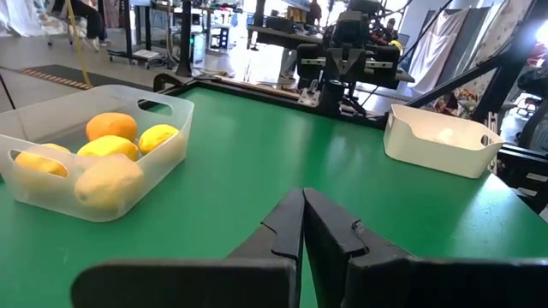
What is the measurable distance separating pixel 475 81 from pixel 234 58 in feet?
14.00

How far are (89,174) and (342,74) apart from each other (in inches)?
15.36

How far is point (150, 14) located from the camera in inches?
178.11

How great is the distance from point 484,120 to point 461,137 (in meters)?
0.12

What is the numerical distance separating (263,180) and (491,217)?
1.144 ft

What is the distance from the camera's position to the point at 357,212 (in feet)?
1.22

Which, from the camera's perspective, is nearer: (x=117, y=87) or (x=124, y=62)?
(x=117, y=87)

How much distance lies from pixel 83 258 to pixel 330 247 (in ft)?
0.85

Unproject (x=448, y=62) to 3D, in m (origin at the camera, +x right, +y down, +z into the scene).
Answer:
(2.250, -1.246, 3.595)

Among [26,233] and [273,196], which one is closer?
[26,233]

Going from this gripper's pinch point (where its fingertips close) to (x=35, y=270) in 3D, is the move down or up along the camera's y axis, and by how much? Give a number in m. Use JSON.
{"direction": "down", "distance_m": 0.074}

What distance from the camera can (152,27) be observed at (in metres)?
4.65

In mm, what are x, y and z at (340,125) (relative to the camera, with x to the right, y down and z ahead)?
(156, -77, 676)

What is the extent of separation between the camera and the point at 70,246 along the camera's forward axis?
0.818 feet

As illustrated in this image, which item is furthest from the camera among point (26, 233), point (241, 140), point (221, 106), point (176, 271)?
point (221, 106)

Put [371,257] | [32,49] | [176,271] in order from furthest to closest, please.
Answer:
[32,49] → [371,257] → [176,271]

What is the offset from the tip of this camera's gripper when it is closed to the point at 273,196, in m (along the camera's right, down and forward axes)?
(-0.014, 0.033, 0.262)

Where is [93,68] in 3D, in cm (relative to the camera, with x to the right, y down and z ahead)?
(-262.7, -127.0, 394.8)

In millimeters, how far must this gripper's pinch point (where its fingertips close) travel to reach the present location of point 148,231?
229

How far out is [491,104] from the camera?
646 millimetres

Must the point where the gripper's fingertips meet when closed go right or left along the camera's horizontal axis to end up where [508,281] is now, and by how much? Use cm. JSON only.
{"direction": "right", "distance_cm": 1.9}

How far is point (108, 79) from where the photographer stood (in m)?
3.68

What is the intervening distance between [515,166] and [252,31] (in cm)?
120.4

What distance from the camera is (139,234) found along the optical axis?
0.28m

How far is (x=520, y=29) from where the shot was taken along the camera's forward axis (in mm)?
580

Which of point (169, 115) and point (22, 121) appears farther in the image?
point (169, 115)

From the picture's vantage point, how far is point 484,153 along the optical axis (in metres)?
0.50
